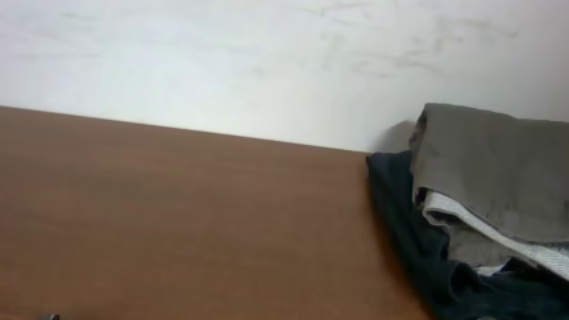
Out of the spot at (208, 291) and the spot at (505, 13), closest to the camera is the spot at (208, 291).
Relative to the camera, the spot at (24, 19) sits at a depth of 584 mm.
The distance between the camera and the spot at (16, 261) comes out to 345 mm.
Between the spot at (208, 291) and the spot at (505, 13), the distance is 473 mm.
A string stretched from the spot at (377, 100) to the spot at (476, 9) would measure 157 mm.
